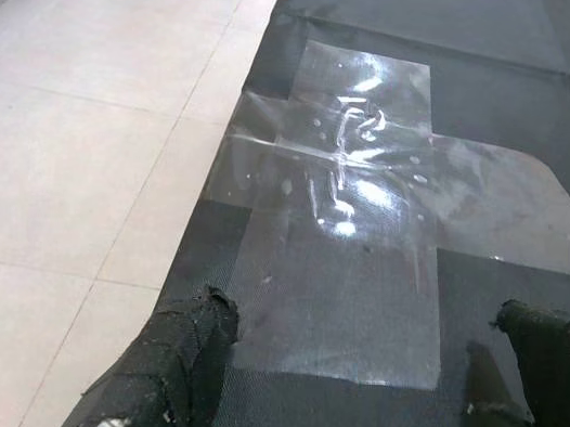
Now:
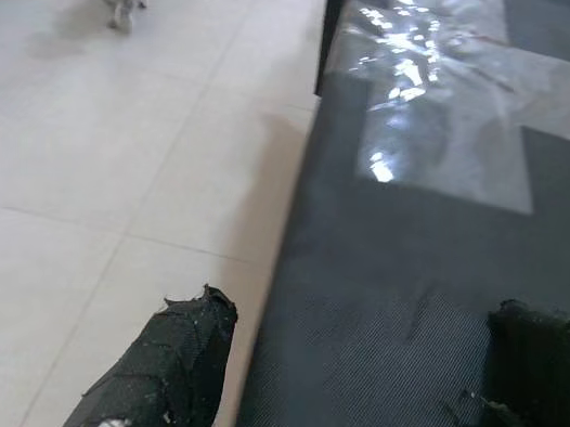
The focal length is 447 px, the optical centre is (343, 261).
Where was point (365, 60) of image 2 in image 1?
[248, 177]
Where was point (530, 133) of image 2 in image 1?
[446, 262]
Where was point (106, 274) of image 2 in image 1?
[77, 323]
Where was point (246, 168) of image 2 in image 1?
hidden
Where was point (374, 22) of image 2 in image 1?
[270, 119]
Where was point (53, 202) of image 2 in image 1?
[20, 249]
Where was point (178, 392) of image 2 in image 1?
on the gripper
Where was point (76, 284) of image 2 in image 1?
[45, 336]
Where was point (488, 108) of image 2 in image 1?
[397, 230]
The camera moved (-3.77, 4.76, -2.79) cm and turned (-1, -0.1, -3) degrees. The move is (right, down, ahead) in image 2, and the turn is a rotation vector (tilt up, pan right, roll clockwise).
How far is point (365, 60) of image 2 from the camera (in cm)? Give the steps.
Match in image 1: (248, 177)
Lens distortion: small
Without the rotation = (248, 177) rotated by (1, 0.1, 3) degrees = (253, 164)
Parallax in x = 253 − 365 = -112 px
Pixels from centre = 253 − 343 = -90 px
Depth = (focal length × move right − pixels from centre × move ahead) / parallax = (447 × (-3.77) − (-90) × (-2.79)) / (-112) = (-1685.19 − 251.1) / (-112) = -1936.29 / (-112) = 17.3 cm
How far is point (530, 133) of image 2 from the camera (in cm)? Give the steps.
Match in image 1: (446, 262)
Lens distortion: small
Without the rotation = (446, 262) rotated by (1, 0.1, 3) degrees = (447, 260)
Parallax in y = 260 − 133 = 127 px
Pixels from centre = 260 − 261 = -1 px
Depth = (focal length × move down − pixels from centre × move ahead) / parallax = (447 × 4.76 − (-1) × (-2.79)) / 127 = (2127.72 − 2.79) / 127 = 2124.93 / 127 = 16.7 cm
